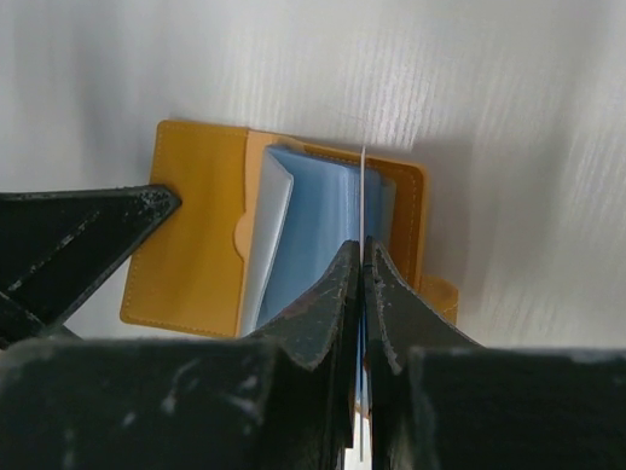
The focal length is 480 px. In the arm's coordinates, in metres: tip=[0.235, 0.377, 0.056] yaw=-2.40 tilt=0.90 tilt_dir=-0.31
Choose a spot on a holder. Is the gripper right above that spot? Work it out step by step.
Holder: at (195, 243)
Spot straight below the gripper: (408, 230)
Offset right in the image ≈ -0.112 m
Offset up in the image ≈ -0.020 m
Image right, in the arm's axes = (cos(yaw), sin(yaw)) = (cos(-2.40), sin(-2.40)) = (-0.737, -0.675)
Image up, in the arm's axes = (-sin(yaw), cos(yaw)) = (0.675, -0.737)
Move = offset right × image right + offset up × image up = -0.112 × (-0.737, -0.675) + (-0.020) × (0.675, -0.737) = (0.069, 0.090) m
Target = tip + move = (0.235, 0.377) + (0.069, 0.090) = (0.304, 0.467) m
Distance to move = √(0.069² + 0.090²) = 0.113 m
Lined up (within 0.02 m)? 0.113 ≥ 0.02, so no
